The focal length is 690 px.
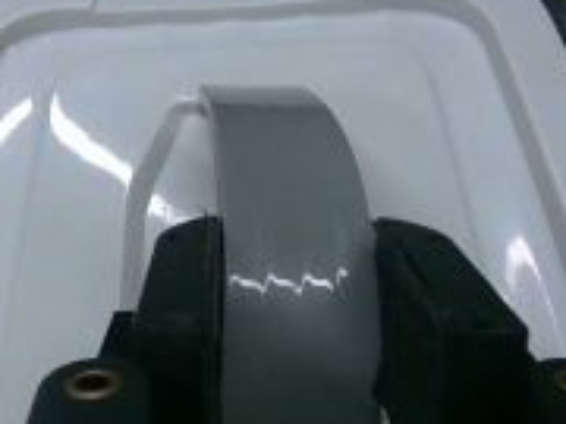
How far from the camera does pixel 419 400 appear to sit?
0.269 ft

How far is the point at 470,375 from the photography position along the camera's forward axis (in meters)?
0.08

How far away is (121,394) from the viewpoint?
0.07 meters

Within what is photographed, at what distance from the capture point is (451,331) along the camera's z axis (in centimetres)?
7.6

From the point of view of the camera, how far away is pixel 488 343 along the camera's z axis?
7.6 cm
